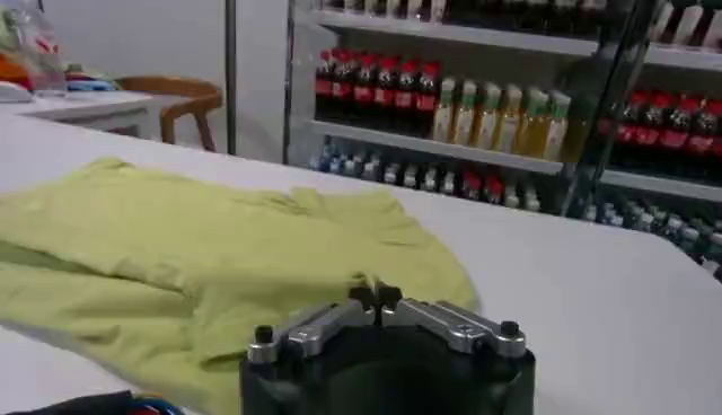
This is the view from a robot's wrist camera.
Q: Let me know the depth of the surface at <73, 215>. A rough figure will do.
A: 16 inches
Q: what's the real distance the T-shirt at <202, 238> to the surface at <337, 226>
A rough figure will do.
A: 6 inches
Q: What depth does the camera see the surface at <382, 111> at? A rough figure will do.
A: 52 inches
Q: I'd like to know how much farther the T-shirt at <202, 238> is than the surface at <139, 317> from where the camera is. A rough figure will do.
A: 5 inches
